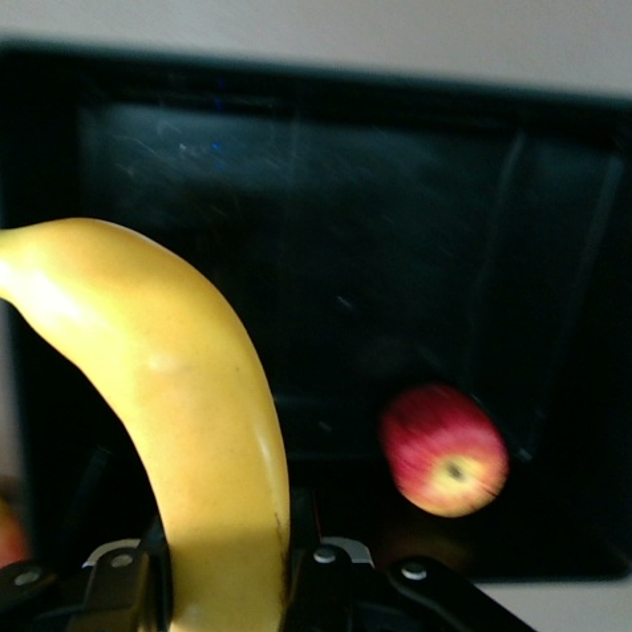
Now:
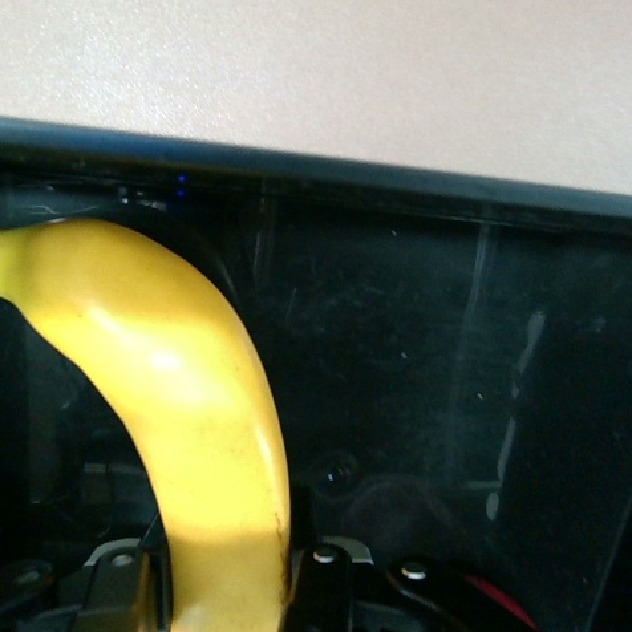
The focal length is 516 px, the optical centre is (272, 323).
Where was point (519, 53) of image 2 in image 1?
out of view
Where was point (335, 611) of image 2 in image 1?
on the gripper
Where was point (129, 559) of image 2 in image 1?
on the gripper
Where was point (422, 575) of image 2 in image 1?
on the gripper
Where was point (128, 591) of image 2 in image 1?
on the gripper
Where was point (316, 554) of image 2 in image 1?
on the gripper
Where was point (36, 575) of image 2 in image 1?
on the gripper
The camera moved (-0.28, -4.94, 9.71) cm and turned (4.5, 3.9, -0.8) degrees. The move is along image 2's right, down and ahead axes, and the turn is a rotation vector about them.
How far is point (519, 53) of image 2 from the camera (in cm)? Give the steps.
Match in image 1: out of view, so can't triangulate
Depth ≈ 17.8 cm
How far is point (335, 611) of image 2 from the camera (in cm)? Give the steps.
Match in image 1: it moves with the camera, so can't triangulate
Depth ≈ 9.1 cm
